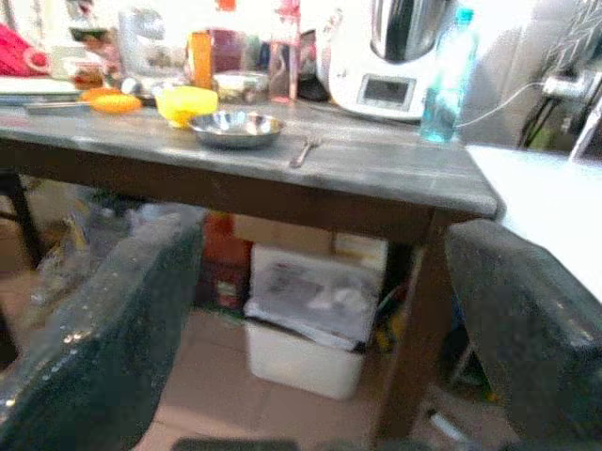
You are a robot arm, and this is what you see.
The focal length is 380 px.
1. depth from camera for the point at (346, 291)
Report lengths in m. No need to be exact.
0.99
2. Compared with the fork at pixel (308, 146), is the point at (541, 132) farther from the camera? Return a boolean.
true
3. Is the point at (268, 245) more in the foreground than the point at (467, 191)? Return a boolean.
false
